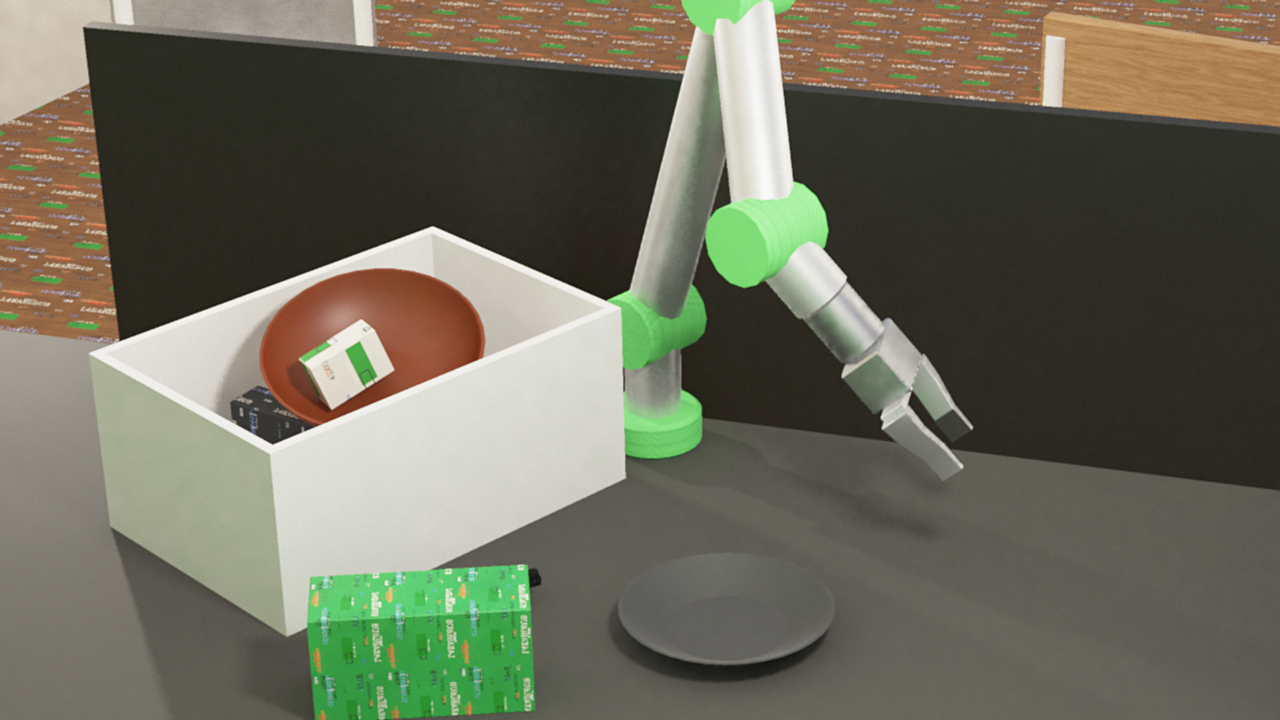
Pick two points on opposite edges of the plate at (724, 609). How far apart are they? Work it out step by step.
Real size ≈ 17.6 cm
Endpoints: (618, 609), (834, 609)
Size in the image = 834 - 618 = 216 px
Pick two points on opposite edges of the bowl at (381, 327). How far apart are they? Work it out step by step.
Real size ≈ 19.0 cm
Endpoints: (263, 376), (462, 294)
Size in the image = √((462 - 263)² + (376 - 294)²) = 215 px
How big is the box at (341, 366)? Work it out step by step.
Real size ≈ 6.8 cm
Endpoints: (313, 385), (380, 343)
Size in the image = √((380 - 313)² + (385 - 343)²) = 79 px
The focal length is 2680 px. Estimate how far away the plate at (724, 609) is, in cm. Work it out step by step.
Distance = focal length · real size / size in the image = 2680 · 17.6 / 216 = 218.4 cm
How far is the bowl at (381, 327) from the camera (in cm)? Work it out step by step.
Distance = focal length · real size / size in the image = 2680 · 19.0 / 215 = 236.8 cm
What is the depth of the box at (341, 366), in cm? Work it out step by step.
Distance = focal length · real size / size in the image = 2680 · 6.8 / 79 = 230.7 cm
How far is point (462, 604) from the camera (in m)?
2.06
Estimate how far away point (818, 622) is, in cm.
216.3
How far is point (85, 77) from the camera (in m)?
6.08
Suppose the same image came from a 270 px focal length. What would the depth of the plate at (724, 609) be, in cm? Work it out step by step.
Distance = focal length · real size / size in the image = 270 · 17.6 / 216 = 22.0 cm
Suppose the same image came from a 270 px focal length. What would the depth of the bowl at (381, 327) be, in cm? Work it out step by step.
Distance = focal length · real size / size in the image = 270 · 19.0 / 215 = 23.9 cm
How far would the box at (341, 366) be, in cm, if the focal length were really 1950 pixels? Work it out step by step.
Distance = focal length · real size / size in the image = 1950 · 6.8 / 79 = 167.8 cm
